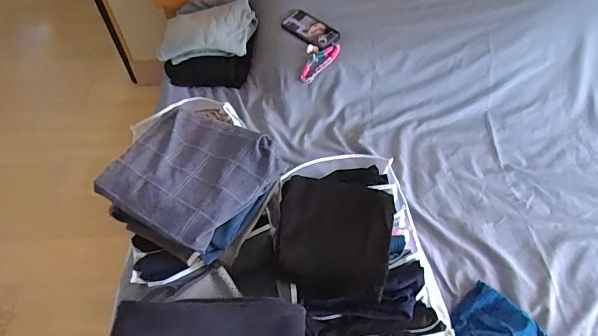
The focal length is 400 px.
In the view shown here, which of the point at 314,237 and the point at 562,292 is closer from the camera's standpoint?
the point at 314,237

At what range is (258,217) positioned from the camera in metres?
0.772

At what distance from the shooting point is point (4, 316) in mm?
1359

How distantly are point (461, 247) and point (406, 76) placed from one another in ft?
1.743

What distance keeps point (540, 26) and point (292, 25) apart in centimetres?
75.0

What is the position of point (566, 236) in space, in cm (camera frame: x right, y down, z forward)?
(64.3, 16.6, 96.1)

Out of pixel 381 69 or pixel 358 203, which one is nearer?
pixel 358 203

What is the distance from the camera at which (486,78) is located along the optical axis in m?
1.187

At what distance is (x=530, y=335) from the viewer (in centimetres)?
78.1

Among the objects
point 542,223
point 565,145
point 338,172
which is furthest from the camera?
point 565,145

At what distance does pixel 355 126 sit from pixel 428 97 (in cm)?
23.6

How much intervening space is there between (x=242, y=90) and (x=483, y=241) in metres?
0.792

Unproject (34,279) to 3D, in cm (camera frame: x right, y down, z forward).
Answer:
(-94.8, 39.9, 143.5)

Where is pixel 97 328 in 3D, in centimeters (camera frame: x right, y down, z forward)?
(-65.6, 52.1, 129.9)

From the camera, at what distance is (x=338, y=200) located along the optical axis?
2.582 ft

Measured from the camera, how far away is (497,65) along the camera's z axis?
119.1cm

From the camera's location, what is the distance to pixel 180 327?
506mm

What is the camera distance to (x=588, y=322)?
847 millimetres

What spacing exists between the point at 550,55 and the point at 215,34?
1.016 metres

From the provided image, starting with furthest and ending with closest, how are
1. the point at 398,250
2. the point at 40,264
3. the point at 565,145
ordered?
the point at 40,264
the point at 565,145
the point at 398,250

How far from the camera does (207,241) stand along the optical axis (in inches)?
26.80

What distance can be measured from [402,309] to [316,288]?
14.6 cm

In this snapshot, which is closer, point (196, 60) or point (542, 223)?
point (542, 223)
